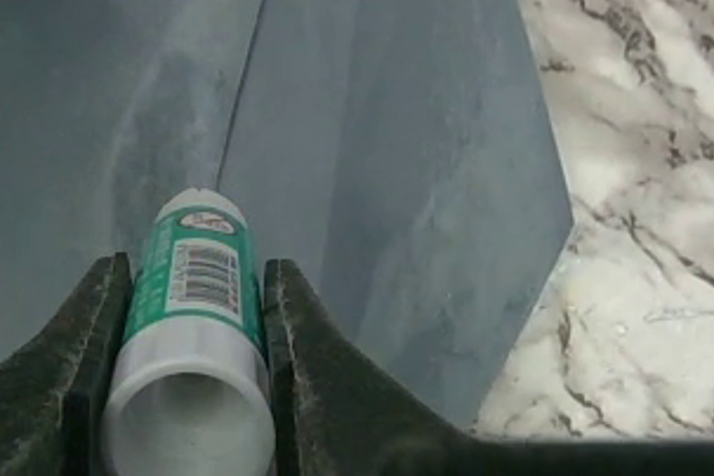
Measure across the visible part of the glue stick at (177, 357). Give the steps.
Real span ≈ 1.7 cm
Edge pixels: (119, 357), (265, 357)
Apparent span = 265 − 119 = 146 px
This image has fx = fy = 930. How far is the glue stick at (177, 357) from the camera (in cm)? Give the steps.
Depth = focal length × real span ÷ apparent span = 930 × 1.7 ÷ 146 = 10.8 cm
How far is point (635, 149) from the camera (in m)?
0.22
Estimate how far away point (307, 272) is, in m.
0.23
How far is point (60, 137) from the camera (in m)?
0.24
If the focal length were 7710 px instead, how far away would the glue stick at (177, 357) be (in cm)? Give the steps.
Depth = focal length × real span ÷ apparent span = 7710 × 1.7 ÷ 146 = 89.8 cm
